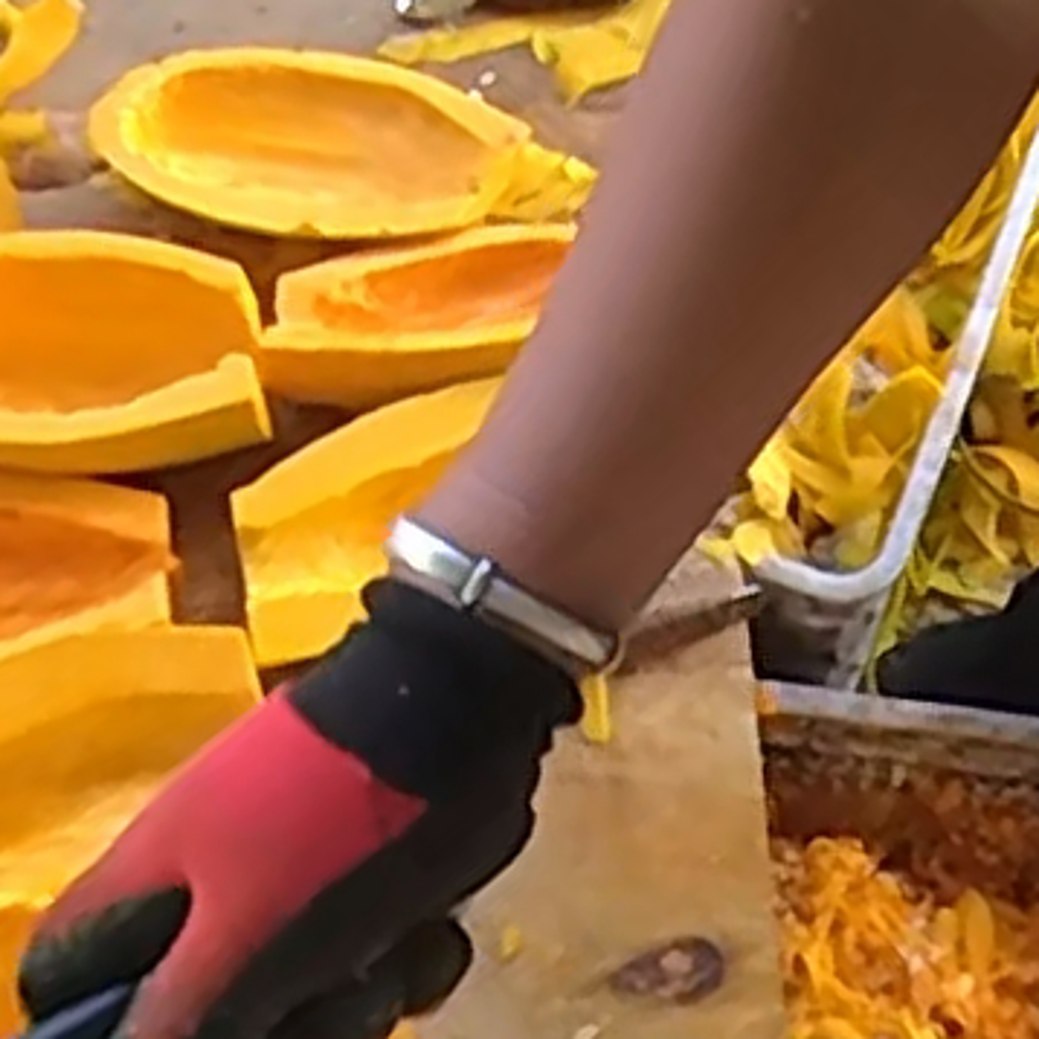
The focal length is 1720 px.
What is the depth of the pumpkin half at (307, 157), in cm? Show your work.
Edges: (86, 127), (515, 163)
True span ≈ 26.8 cm
Span in pixels = √((515 − 86)² + (163 − 127)²) = 431 px
Depth = focal length × true span ÷ span in pixels = 1720 × 26.8 ÷ 431 = 107.0 cm
